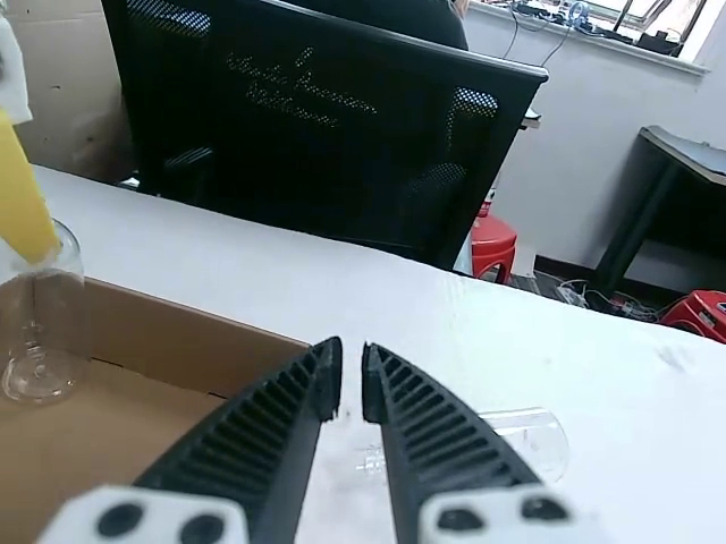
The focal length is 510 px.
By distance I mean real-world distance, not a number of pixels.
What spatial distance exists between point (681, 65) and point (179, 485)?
189.1cm

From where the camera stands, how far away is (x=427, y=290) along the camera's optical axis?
1.441ft

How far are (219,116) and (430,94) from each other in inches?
9.13

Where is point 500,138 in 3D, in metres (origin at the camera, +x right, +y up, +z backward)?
(0.148, 0.130, -0.528)

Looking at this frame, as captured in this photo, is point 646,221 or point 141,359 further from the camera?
point 646,221

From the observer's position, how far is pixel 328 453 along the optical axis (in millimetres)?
272

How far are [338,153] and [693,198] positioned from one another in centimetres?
154.9

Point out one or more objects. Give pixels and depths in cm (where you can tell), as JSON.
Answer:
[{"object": "black chair", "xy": [318, 146], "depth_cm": 57.0}, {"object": "window", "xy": [635, 9]}]

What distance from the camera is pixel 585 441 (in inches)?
12.36

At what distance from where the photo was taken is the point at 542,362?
377 millimetres

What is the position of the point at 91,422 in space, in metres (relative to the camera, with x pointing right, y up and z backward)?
(-0.124, -0.074, -0.244)

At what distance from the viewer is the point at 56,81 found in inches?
36.14

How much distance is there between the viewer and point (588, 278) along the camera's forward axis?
193.0 centimetres

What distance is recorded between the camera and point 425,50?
1.601 ft

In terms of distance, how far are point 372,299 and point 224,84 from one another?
30.0 centimetres

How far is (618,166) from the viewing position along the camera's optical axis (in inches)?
67.94

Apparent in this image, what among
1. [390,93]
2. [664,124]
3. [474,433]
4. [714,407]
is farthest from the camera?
[664,124]

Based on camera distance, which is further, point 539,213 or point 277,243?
point 539,213
